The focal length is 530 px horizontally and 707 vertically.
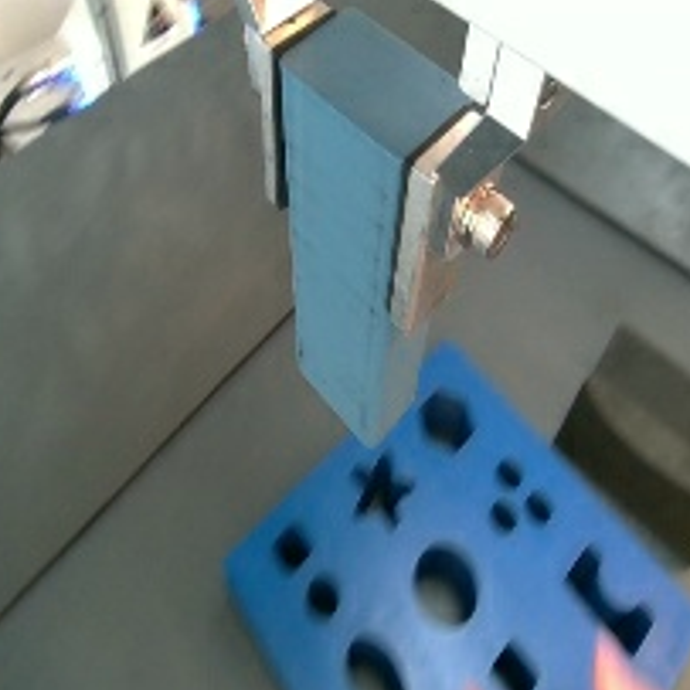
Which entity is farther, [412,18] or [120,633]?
[412,18]

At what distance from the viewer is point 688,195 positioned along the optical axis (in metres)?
0.561

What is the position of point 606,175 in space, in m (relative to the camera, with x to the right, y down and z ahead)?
(0.290, -0.142, 0.601)

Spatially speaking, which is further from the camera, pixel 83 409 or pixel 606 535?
pixel 83 409

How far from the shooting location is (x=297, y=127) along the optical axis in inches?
4.97

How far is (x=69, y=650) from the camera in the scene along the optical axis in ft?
1.223

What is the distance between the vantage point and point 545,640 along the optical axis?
342 millimetres

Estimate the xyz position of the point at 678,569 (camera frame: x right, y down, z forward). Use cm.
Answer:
(25.6, 13.0, 41.9)

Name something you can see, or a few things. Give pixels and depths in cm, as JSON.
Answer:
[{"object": "dark-blue board", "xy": [457, 589], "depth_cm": 39.2}]

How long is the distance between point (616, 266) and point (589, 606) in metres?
0.300

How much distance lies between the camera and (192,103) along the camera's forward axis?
45.6cm

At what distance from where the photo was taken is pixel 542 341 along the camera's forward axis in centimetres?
52.0

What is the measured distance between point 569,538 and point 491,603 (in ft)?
0.226

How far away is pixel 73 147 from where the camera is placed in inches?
15.63

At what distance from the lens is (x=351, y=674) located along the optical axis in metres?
0.367

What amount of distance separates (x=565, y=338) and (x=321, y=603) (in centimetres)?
30.8

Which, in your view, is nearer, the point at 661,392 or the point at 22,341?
the point at 22,341

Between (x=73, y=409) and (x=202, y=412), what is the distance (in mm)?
108
